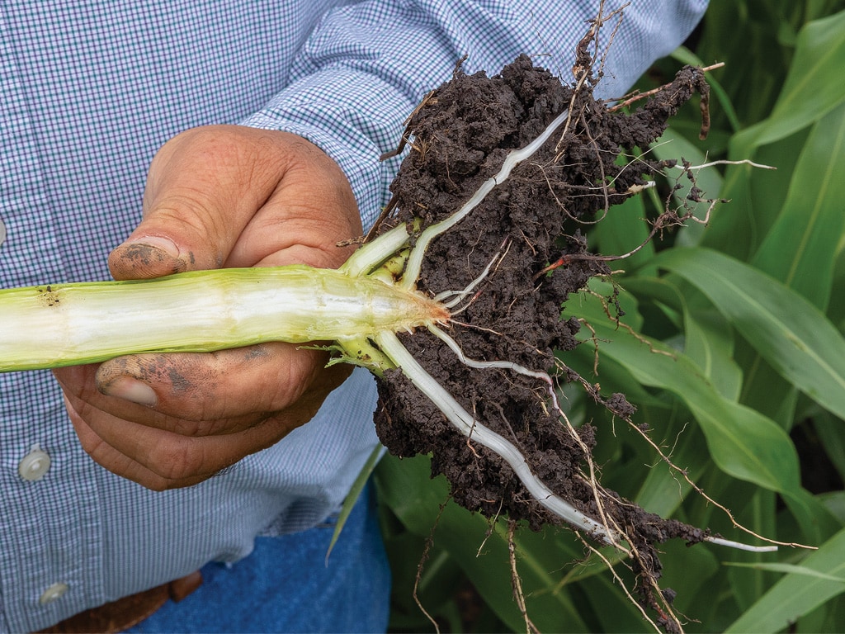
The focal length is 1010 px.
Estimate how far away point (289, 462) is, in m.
0.436
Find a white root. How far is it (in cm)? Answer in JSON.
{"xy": [488, 438], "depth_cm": 33.4}
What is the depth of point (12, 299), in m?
0.314
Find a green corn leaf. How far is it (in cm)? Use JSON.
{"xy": [705, 402], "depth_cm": 42.9}
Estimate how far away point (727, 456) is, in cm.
42.8
